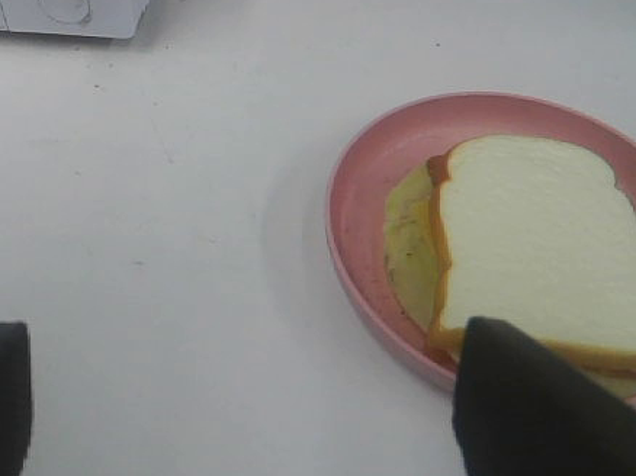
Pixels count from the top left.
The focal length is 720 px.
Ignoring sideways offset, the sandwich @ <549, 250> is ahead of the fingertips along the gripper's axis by 22.3 centimeters.
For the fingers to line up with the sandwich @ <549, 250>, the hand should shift 15.7 centimeters to the right.
